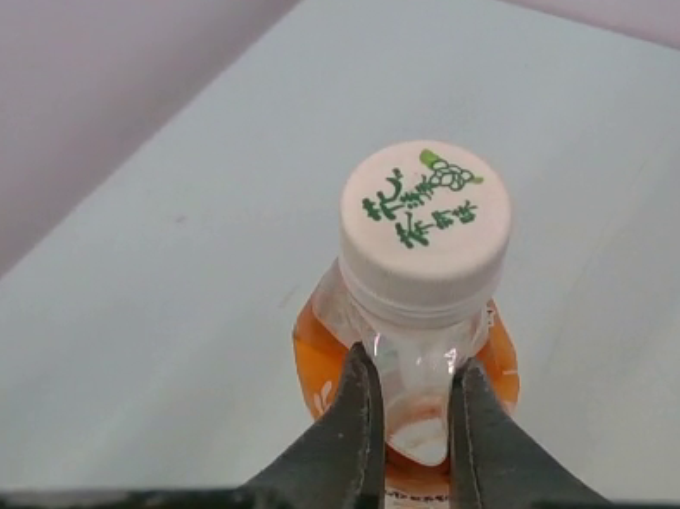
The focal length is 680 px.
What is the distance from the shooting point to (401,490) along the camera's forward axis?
0.145 metres

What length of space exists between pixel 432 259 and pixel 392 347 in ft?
0.093

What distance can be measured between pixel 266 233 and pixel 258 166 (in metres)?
0.081

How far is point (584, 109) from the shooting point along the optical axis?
0.575m

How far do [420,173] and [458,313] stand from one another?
2.5 centimetres

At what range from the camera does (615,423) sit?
0.409 m

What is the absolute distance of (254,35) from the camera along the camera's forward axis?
32.40 inches

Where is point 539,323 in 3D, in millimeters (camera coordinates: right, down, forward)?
(141, 49, 465)

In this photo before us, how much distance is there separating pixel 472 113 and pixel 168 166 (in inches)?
11.26

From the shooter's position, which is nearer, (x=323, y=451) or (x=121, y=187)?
(x=323, y=451)

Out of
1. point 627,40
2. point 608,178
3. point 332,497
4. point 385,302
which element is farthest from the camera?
point 627,40

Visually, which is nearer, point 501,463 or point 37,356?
point 501,463

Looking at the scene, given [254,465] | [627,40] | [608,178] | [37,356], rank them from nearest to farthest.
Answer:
[254,465]
[608,178]
[37,356]
[627,40]

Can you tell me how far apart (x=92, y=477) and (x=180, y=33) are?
1.533 feet

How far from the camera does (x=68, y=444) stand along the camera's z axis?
19.88 inches

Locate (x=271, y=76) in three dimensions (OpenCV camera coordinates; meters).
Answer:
(-0.066, -0.178, 0.703)

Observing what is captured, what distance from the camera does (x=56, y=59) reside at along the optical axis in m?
0.658

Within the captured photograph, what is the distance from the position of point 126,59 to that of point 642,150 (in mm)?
502

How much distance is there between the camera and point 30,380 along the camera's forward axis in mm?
549

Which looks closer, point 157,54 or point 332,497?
point 332,497

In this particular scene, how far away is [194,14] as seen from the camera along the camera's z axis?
29.61 inches

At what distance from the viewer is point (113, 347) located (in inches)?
21.58

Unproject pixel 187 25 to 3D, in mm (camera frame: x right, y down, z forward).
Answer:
(-158, -240, 749)
